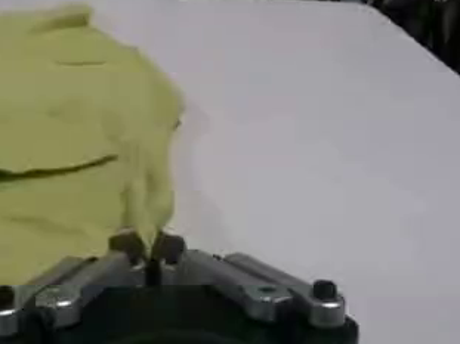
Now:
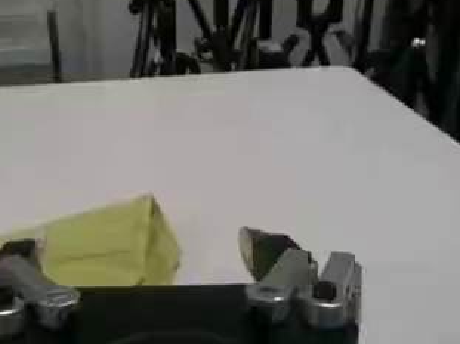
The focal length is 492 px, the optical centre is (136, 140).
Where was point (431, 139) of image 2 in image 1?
[453, 94]
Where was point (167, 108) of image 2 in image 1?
[162, 26]
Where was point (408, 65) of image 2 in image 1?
[425, 20]
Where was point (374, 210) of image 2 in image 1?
[384, 164]
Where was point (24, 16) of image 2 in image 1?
out of view
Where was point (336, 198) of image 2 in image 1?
[341, 145]
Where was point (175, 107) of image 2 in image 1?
[170, 25]
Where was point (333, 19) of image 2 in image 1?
out of view
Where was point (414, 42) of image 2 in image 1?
out of view
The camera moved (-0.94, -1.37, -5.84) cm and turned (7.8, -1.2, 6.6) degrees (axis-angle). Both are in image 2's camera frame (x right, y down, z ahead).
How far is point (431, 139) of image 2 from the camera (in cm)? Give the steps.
Match in image 1: (453, 94)
Lens distortion: too large to triangulate
Depth by eye ≈ 46.7 cm
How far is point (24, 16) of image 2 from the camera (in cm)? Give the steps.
Match in image 1: out of view, so can't triangulate
Depth by eye ≈ 143.0 cm
